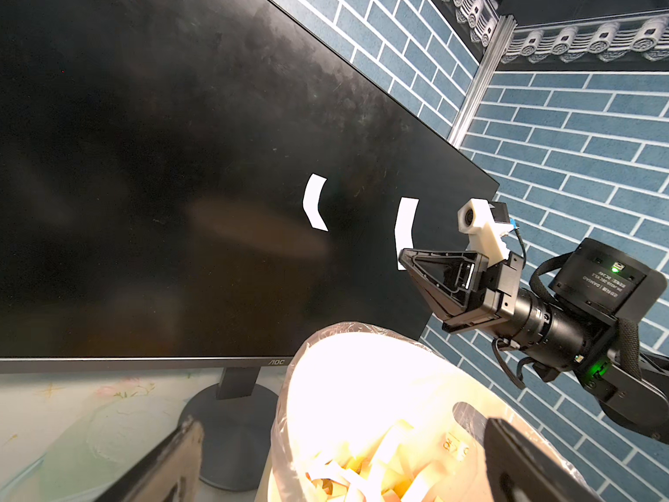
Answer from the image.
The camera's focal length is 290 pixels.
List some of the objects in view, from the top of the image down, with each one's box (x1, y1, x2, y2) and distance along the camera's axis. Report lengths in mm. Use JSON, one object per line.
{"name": "white paper strip", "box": [303, 174, 328, 232], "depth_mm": 334}
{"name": "clear plastic bag", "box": [270, 322, 587, 502], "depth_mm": 312}

